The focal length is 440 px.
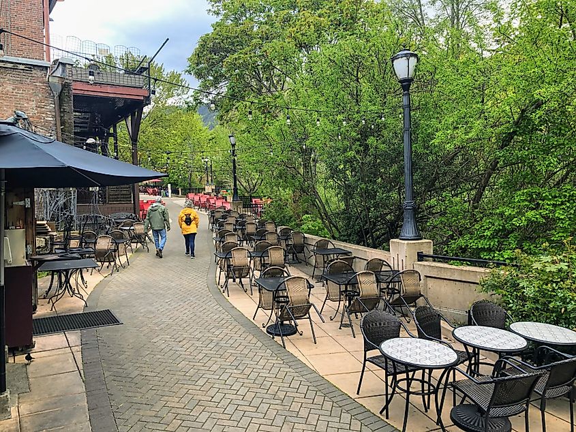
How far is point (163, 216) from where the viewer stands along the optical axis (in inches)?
518

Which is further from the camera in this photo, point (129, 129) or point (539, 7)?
point (129, 129)

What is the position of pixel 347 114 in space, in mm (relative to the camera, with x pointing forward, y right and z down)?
(10086, 1385, -2338)

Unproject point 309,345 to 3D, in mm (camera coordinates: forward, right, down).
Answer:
(6199, 310, 1834)

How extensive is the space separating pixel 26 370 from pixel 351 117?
7.86 m

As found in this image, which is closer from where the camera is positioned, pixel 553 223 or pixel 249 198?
pixel 553 223

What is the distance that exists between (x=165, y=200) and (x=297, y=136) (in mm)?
34574

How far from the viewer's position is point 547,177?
26.5 ft

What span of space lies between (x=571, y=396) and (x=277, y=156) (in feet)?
32.7

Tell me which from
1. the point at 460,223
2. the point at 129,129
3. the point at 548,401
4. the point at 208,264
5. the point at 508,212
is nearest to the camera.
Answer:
the point at 548,401

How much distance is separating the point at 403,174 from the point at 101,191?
18.4 m

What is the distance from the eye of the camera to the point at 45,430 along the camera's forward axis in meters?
3.91

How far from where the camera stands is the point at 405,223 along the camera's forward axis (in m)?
7.84

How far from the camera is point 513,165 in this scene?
8.39 meters

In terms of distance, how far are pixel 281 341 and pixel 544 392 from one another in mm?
3498

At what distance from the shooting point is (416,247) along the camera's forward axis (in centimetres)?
766

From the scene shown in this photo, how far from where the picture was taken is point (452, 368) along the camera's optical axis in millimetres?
3840

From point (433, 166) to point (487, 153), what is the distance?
1.18 metres

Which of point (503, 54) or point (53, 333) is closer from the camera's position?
point (53, 333)

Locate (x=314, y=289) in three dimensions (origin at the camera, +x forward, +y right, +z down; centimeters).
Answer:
(950, 58, 161)

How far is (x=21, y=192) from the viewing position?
20.7ft

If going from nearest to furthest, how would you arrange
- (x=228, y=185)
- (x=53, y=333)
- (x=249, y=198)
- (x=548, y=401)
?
(x=548, y=401) → (x=53, y=333) → (x=249, y=198) → (x=228, y=185)

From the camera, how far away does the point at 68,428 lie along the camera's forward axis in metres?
3.93
